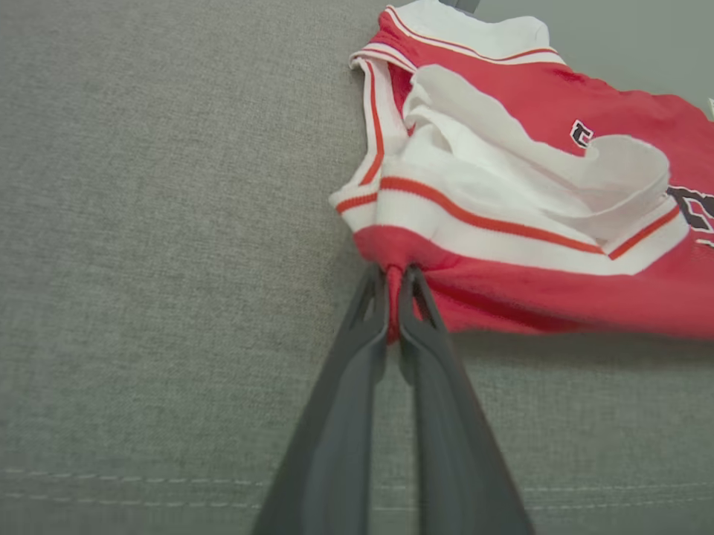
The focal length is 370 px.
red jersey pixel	(620,297)
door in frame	NO
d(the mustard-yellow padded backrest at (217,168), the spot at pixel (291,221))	Not in frame
